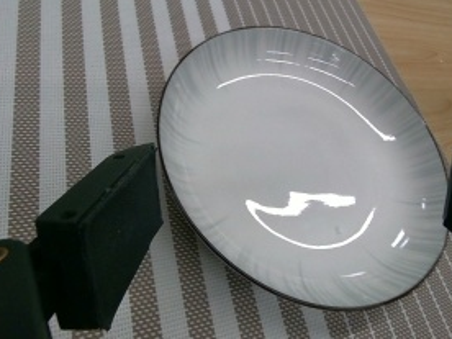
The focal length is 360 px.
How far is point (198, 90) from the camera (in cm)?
20.9
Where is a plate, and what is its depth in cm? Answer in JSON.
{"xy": [303, 166], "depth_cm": 22.4}
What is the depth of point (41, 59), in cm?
19.9
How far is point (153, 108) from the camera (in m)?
0.208
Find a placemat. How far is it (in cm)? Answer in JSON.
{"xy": [103, 10], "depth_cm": 23.3}
